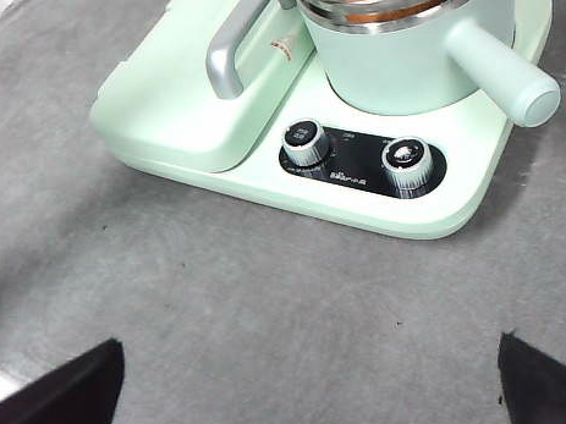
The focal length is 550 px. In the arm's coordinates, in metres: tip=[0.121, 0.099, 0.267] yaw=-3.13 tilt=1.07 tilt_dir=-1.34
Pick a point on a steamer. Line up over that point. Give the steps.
Steamer: pixel (399, 54)
Spot straight below the gripper: below the picture
Offset right in the picture ≈ 0.015 m
Offset up in the picture ≈ 0.266 m
Picture right, in the arm's axes = (cos(yaw), sin(yaw)) = (cos(-3.13), sin(-3.13)) = (-1.000, -0.012)
Picture up, in the arm's axes = (-sin(yaw), cos(yaw)) = (0.012, -1.000)
Move = offset right * picture right + offset up * picture up = 0.015 * (-1.000, -0.012) + 0.266 * (0.012, -1.000) = (-0.012, -0.266) m
Goal = tip + move = (0.121, 0.099) + (-0.012, -0.266) = (0.109, -0.167) m
Distance to move = sqrt((-0.012)^2 + (-0.266)^2) = 0.266 m
Already lined up (within 0.02 m)? 0.266 >= 0.02, so no
